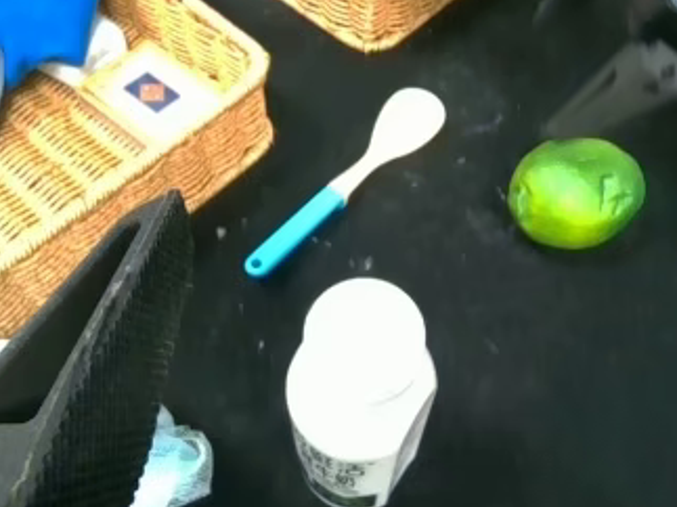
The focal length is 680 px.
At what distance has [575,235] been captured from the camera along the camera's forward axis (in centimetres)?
37.7

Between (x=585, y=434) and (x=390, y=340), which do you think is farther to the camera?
(x=585, y=434)

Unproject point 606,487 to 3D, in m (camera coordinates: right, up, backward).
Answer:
(0.136, -0.118, -0.336)

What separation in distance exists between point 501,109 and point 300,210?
0.168 meters

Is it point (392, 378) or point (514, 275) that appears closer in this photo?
point (392, 378)

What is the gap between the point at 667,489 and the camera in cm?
33.5

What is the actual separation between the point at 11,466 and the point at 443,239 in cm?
35.6

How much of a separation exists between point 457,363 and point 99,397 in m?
0.303

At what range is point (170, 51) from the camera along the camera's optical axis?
0.461 metres

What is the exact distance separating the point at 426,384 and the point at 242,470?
0.460ft

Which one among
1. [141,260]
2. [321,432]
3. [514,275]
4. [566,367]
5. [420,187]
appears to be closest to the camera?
[141,260]

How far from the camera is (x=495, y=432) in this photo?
1.152 feet

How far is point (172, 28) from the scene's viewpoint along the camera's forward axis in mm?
448

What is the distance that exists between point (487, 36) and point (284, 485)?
35.5 centimetres

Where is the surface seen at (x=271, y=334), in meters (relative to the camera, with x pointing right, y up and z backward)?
(-0.036, -0.044, -0.381)

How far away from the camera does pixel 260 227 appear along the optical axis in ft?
1.371

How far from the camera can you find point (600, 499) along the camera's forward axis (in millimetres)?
333

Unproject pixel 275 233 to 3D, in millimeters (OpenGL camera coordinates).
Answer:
(-36, 12, -398)

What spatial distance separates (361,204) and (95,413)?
0.347m

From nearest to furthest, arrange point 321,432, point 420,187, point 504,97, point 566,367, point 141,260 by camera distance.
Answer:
1. point 141,260
2. point 321,432
3. point 566,367
4. point 420,187
5. point 504,97

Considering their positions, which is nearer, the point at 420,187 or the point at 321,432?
the point at 321,432

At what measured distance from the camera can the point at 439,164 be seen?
443 millimetres

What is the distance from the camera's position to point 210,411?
35.9 centimetres
